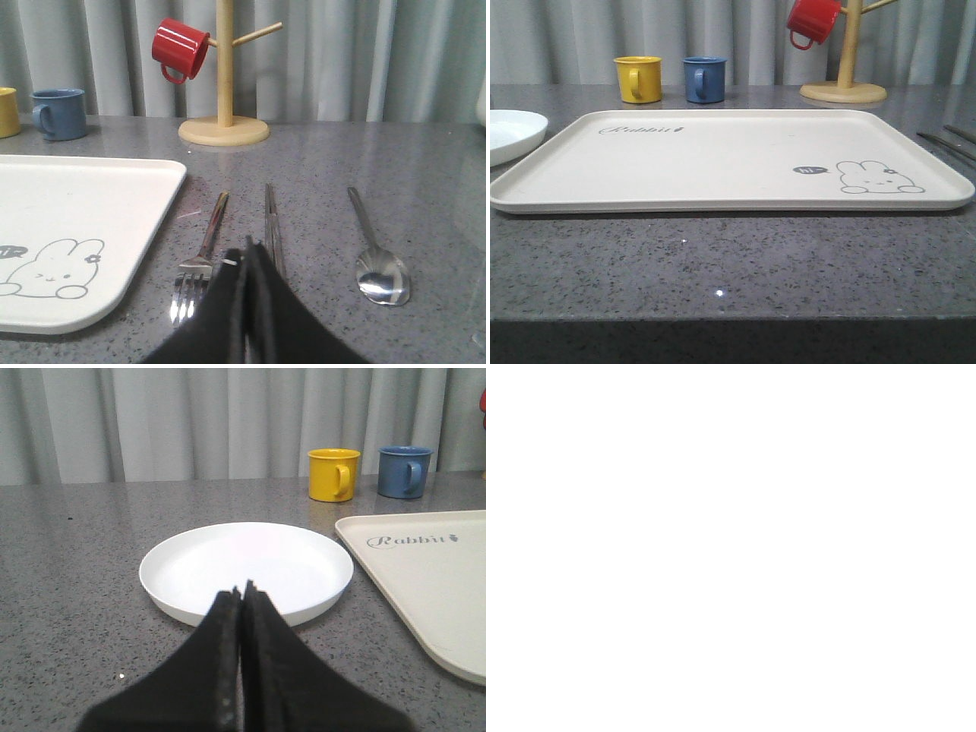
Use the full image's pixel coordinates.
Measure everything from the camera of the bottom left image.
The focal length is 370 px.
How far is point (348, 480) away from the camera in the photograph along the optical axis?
52.2 cm

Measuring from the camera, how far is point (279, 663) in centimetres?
7.6

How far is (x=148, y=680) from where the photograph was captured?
0.068 metres

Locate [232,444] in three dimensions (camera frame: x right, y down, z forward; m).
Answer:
(-0.020, -0.166, 0.700)

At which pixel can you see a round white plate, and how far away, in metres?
(247, 567), 0.359 metres

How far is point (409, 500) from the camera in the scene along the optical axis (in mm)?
548

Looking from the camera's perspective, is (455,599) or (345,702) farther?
(455,599)

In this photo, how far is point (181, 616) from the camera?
0.263 m

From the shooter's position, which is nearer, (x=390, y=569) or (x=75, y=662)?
(x=75, y=662)

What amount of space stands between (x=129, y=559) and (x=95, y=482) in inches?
15.18

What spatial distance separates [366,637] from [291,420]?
20.77 inches

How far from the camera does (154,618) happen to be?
28.5 cm

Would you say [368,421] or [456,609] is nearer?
[456,609]

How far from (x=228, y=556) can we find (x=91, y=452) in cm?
44.4

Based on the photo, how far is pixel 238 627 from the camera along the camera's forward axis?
0.348ft

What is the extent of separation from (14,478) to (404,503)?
685 mm

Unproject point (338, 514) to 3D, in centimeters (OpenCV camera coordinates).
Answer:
(12.8, -2.5, 49.9)

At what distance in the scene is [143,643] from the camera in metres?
0.257
